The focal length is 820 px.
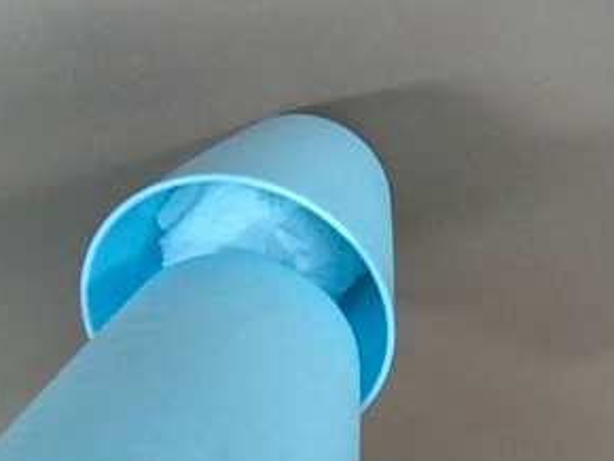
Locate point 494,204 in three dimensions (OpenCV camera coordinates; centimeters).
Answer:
(6.1, -0.9, 26.1)

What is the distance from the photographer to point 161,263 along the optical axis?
0.22 metres

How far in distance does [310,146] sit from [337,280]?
39mm

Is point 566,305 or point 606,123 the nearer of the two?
point 606,123

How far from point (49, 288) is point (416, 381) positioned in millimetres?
135

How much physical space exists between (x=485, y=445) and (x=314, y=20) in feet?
0.55

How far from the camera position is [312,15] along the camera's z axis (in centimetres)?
24.5

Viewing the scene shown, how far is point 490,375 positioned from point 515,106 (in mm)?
99

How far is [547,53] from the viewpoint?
0.780ft

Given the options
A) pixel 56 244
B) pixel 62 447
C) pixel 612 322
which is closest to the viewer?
pixel 62 447

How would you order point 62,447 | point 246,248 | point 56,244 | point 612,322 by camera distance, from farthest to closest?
point 56,244 → point 612,322 → point 246,248 → point 62,447

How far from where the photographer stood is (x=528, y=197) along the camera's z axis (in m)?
0.26

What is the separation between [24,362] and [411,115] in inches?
6.83

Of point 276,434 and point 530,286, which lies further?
point 530,286

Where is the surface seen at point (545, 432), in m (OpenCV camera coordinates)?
(0.088, 0.075, 0.294)

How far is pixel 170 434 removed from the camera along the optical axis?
12.5 cm

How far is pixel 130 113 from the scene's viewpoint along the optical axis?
268 mm

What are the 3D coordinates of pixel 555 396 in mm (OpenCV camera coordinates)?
(89, 60, 287)

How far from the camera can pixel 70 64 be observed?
265 mm

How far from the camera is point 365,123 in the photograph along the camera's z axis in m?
0.26

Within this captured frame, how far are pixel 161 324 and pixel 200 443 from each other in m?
0.04

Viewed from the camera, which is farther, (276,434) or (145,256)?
(145,256)

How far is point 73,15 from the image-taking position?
25.8 cm
